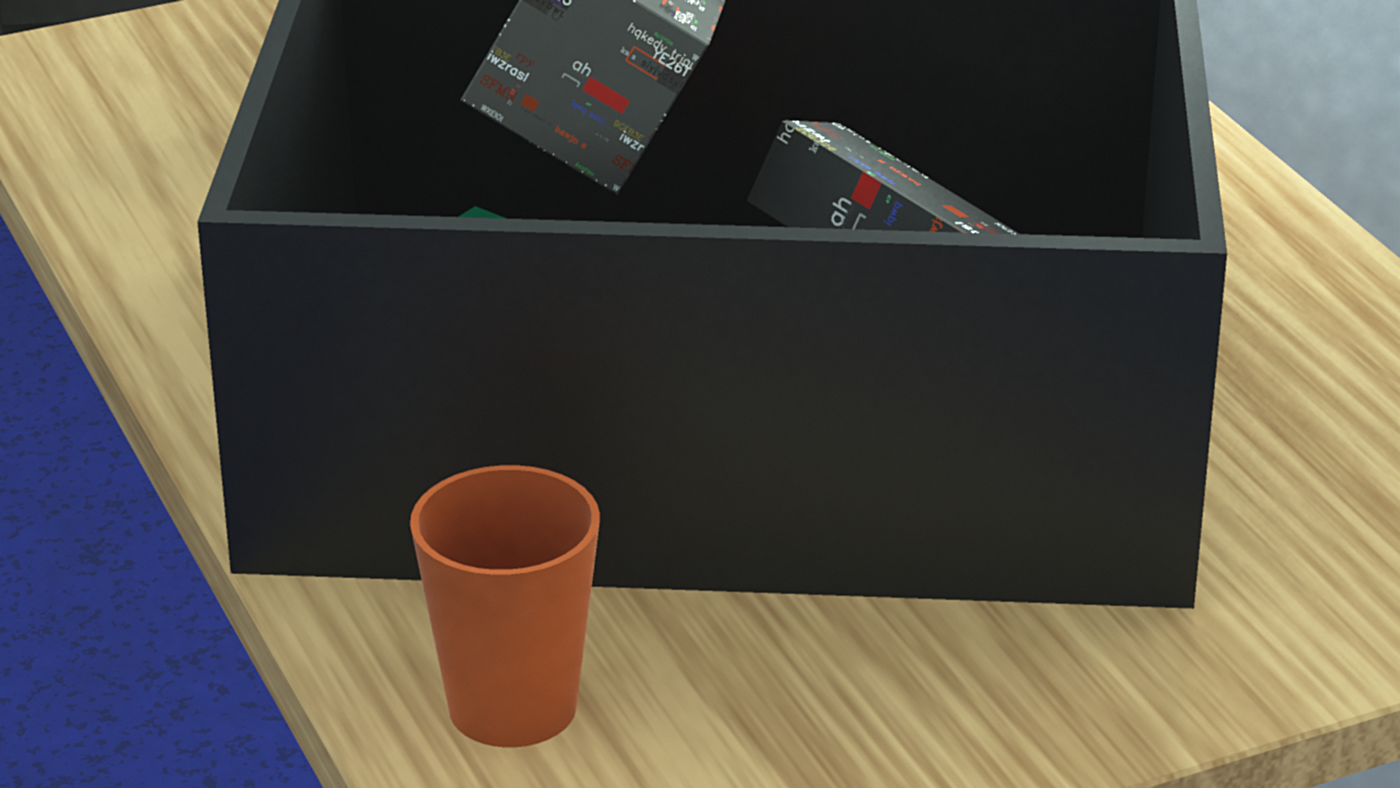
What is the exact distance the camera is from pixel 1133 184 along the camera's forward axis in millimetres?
1652

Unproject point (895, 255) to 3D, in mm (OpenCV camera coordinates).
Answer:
(76, -54, 1344)

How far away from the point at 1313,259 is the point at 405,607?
19.62 inches

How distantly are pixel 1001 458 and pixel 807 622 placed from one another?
0.348 feet

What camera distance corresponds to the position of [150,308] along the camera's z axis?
1626mm

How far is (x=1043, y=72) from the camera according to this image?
1622mm

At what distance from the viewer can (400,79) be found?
1647 mm

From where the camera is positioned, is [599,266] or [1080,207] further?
[1080,207]

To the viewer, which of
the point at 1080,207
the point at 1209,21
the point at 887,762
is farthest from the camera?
the point at 1209,21

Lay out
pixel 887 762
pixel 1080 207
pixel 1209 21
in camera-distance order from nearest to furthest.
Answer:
pixel 887 762 < pixel 1080 207 < pixel 1209 21

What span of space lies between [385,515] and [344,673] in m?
0.07

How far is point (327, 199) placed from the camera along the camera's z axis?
1.60 meters

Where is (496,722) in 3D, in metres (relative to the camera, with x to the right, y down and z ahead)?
(-0.079, 0.127, 1.345)

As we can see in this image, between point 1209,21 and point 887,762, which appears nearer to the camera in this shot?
point 887,762

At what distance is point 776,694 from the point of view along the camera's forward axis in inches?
54.35

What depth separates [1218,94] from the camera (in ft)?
6.71

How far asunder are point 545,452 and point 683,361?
2.86 inches

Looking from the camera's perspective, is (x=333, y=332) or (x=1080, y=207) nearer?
(x=333, y=332)

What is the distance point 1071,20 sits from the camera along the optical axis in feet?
5.27

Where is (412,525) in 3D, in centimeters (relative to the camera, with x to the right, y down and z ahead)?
(-10.9, 5.0, 132.1)

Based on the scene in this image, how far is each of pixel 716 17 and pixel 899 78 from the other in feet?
0.51

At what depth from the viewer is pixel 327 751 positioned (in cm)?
135.5

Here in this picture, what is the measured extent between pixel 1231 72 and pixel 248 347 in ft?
2.70
